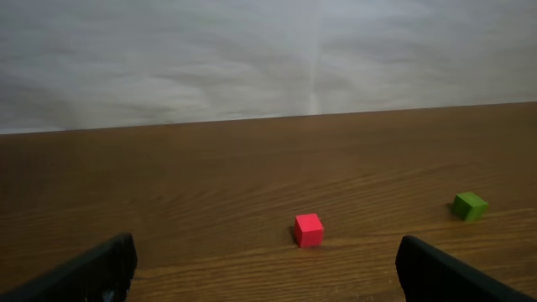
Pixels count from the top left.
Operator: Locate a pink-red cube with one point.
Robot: 309,229
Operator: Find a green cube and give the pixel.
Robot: 470,205
